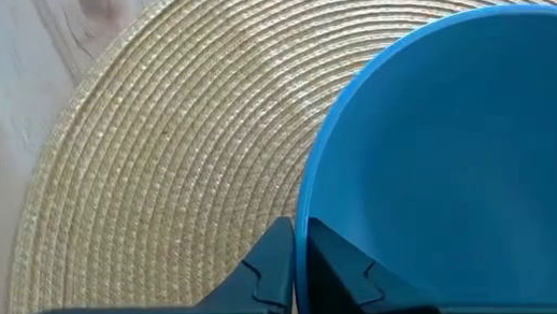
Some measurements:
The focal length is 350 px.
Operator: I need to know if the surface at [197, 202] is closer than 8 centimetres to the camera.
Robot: no
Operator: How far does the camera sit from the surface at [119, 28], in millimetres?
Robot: 180 millimetres
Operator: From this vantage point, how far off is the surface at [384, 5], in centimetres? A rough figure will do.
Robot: 19 centimetres
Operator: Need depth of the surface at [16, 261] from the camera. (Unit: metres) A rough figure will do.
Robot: 0.15 metres
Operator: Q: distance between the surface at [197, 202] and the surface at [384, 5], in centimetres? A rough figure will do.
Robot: 14 centimetres
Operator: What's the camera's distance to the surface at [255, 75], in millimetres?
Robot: 178 millimetres
